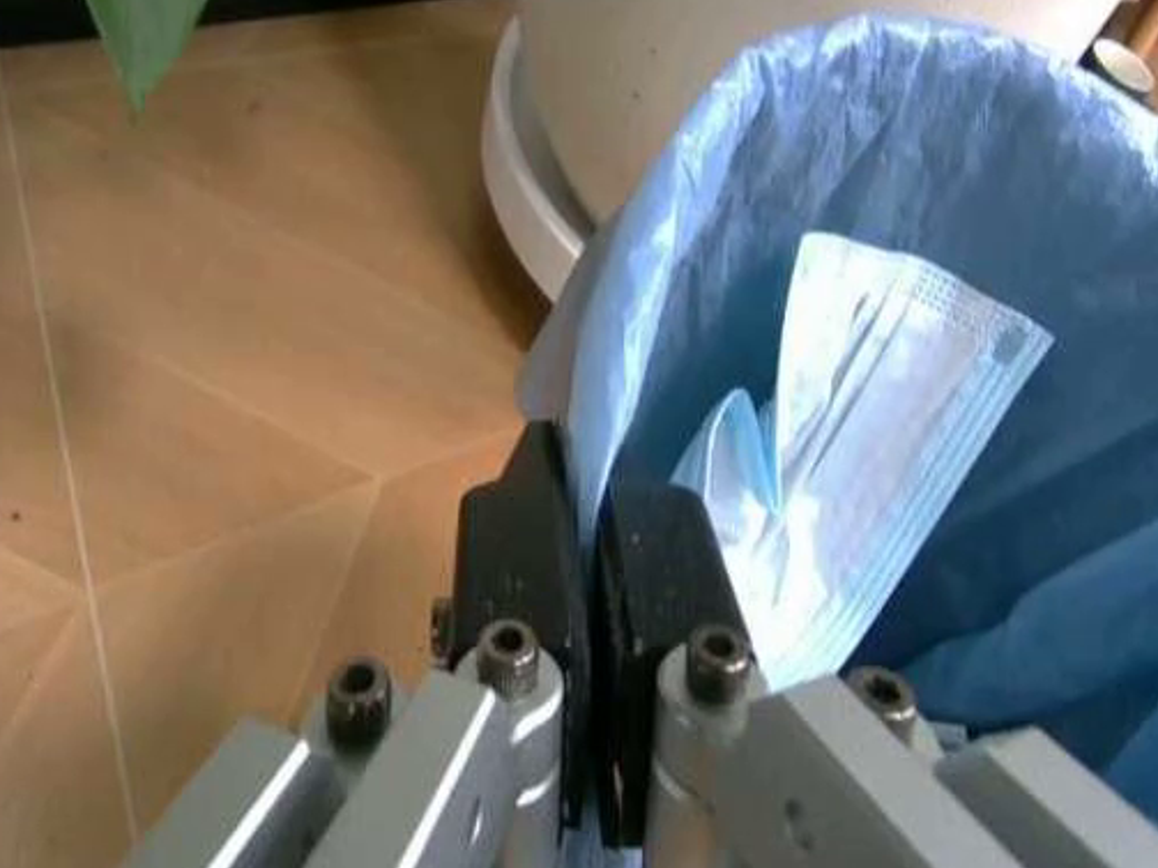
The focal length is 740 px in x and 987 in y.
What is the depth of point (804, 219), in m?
0.190
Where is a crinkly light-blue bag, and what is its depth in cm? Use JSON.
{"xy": [951, 146], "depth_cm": 18.4}
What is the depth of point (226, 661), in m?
0.476
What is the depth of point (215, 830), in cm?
7.9
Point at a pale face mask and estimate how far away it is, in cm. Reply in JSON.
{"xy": [827, 486], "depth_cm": 21.6}
